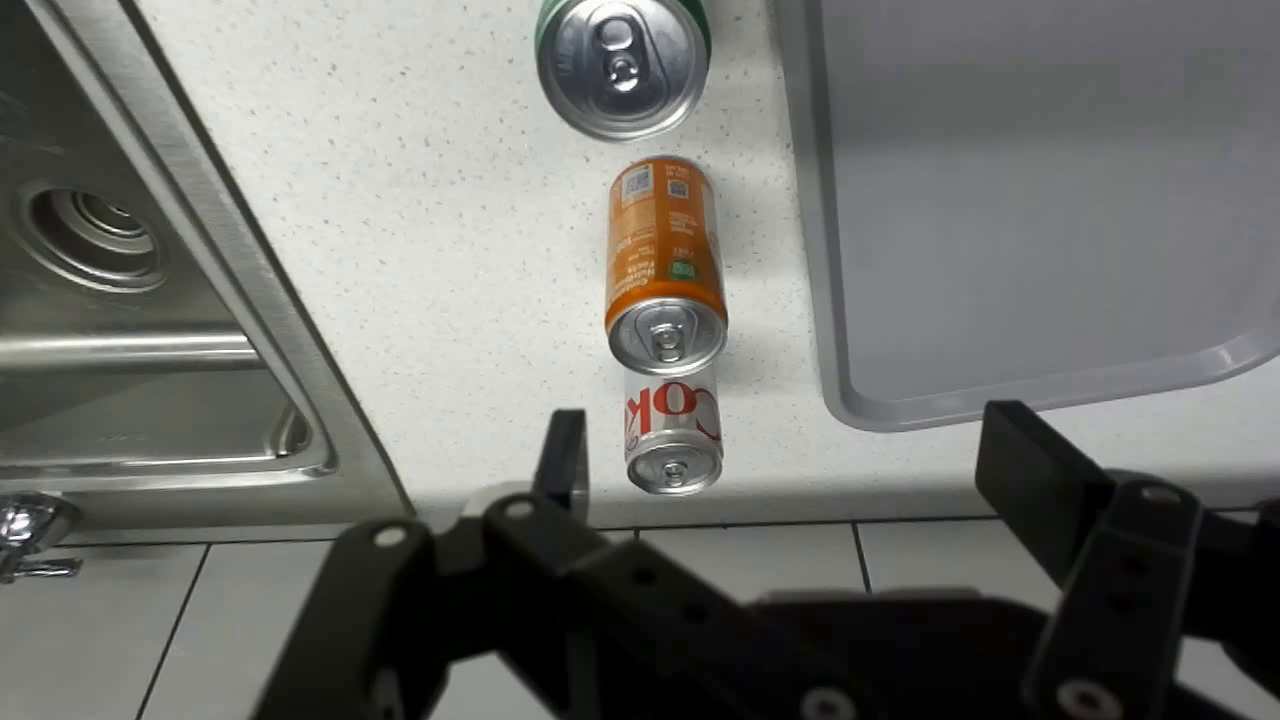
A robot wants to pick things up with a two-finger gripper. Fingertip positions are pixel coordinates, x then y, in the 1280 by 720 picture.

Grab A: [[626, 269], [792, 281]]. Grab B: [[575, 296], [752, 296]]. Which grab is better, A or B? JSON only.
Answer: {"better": "B", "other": "finger_hits_object"}

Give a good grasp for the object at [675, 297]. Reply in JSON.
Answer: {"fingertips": [[587, 294], [743, 287]]}

